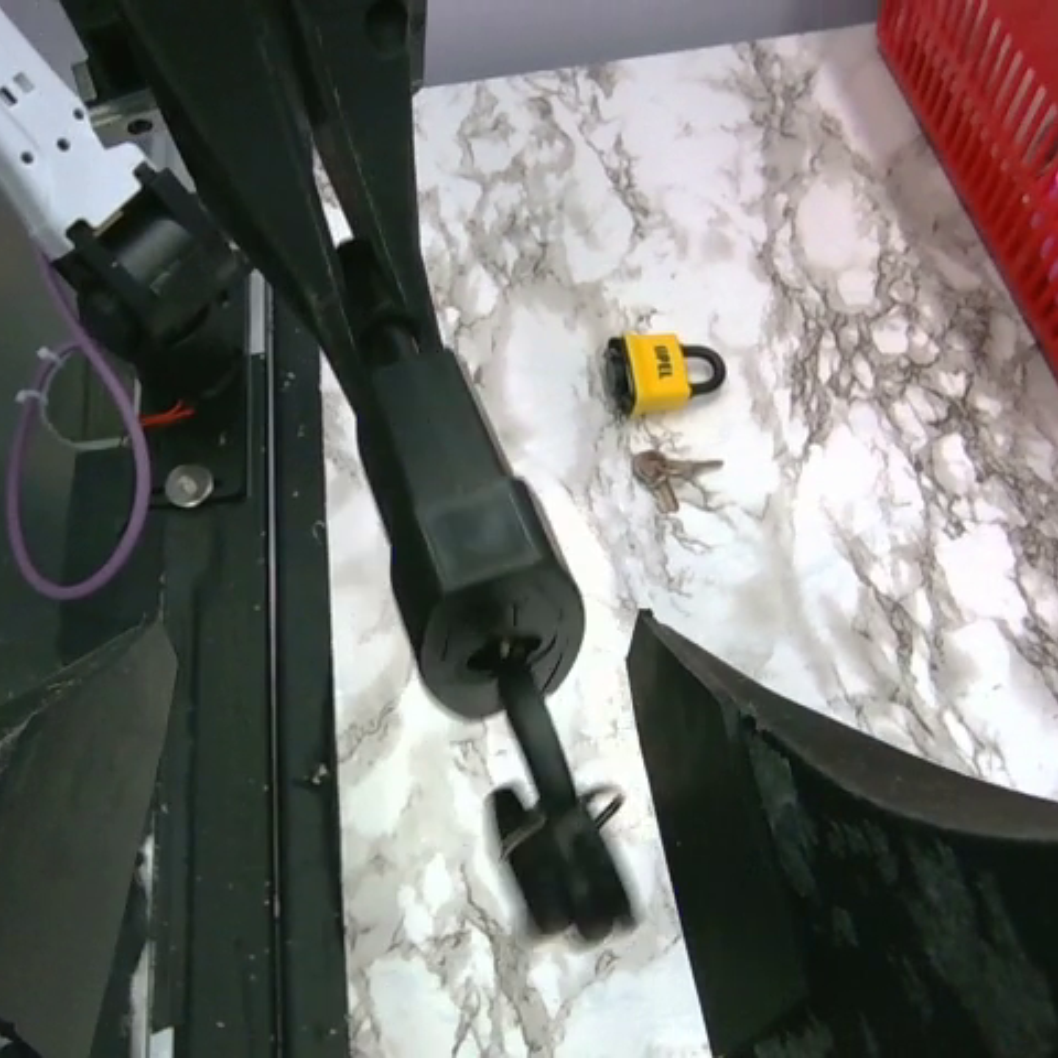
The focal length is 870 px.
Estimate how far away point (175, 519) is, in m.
0.527
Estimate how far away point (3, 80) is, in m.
0.400
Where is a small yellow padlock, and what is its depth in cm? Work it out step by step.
Pixel: (644, 364)
Edges: (607, 374), (724, 374)
Apparent size = 724 - 607 = 117 px
Physical size ≈ 7.3 cm
Depth = focal length · physical size / apparent size = 870 · 7.3 / 117 = 54.3 cm
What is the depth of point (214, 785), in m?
0.459
